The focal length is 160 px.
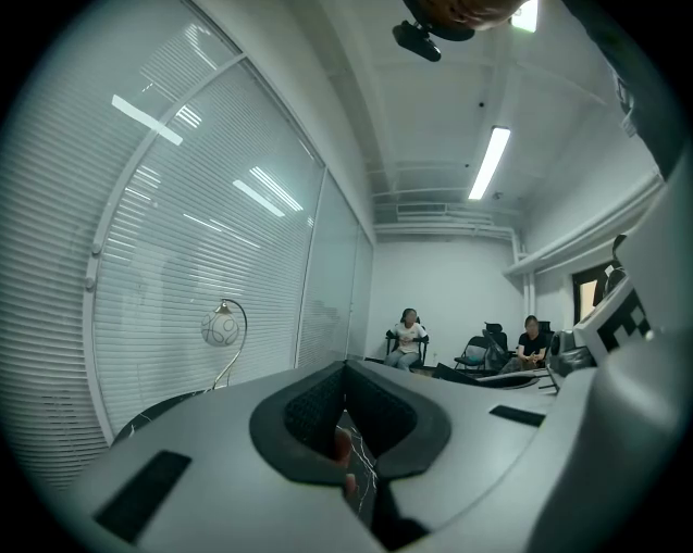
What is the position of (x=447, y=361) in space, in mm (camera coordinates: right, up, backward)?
(1837, -1545, -2509)

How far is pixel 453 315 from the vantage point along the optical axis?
8.755 feet

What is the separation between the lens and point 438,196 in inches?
108.10

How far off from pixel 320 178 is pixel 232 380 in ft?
5.08

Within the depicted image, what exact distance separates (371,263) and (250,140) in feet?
8.77

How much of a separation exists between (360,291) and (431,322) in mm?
1492

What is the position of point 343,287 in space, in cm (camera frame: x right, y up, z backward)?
(-3.7, -12.4, -184.8)

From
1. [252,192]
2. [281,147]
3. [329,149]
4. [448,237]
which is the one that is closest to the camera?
[252,192]

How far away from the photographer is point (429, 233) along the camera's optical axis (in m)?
2.92

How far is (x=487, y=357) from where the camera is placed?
78.41 inches

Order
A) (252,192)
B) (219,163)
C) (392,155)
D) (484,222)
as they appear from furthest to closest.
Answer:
(484,222)
(392,155)
(252,192)
(219,163)

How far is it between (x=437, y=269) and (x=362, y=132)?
107.15 inches

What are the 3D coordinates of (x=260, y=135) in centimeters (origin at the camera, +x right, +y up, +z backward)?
(-47.6, 78.5, -68.1)

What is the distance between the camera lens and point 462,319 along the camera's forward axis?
259.9 centimetres

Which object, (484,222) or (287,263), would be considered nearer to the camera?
(287,263)

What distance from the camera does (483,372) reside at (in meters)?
2.00

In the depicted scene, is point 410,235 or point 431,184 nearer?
point 431,184

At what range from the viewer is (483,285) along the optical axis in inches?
103.27

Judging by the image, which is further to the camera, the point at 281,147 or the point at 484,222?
the point at 484,222

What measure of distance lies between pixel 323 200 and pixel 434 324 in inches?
108.19

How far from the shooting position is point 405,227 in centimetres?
295.0

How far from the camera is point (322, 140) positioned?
4.133ft

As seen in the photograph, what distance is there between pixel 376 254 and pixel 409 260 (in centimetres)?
66.8
